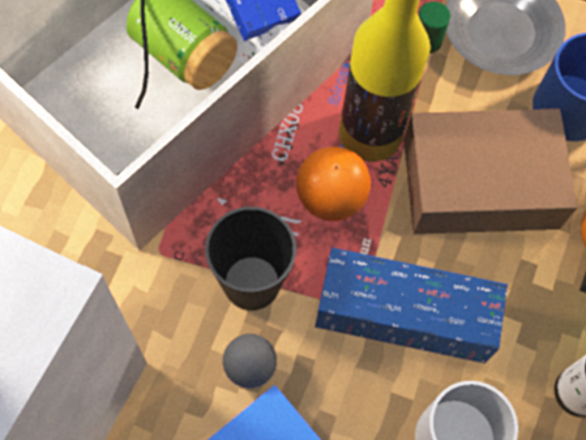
> I'd like the distance from the camera to point 350,291. Roughly is fine.
92 centimeters
> Which is the far one, point 406,58 or point 108,97?
point 108,97
> How far away from the viewer does the ball located at 249,361 sit? Roughly is fine.
90 centimeters
> the camera and point 142,119 more than 170 centimeters apart? True or false?
false
> Checking: how far is the ball located at 249,361 from point 234,48? Roughly is fine.
36 centimeters
> How far away from the viewer does point 559,154 sit? Roughly is fine.
99 centimeters
> What's the camera's distance to point 234,48? Roughly is fine.
103 centimeters
> For the log: distance between point 108,97 and point 350,291? Roughly is fine.
39 centimeters
